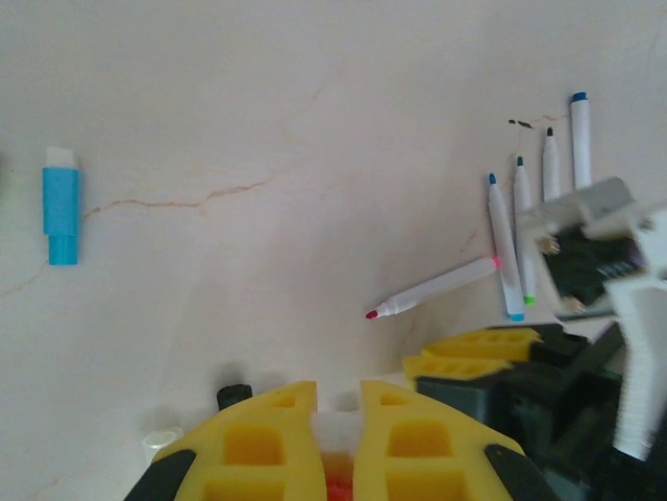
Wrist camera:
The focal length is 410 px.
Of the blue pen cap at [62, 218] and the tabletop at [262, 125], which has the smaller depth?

The blue pen cap.

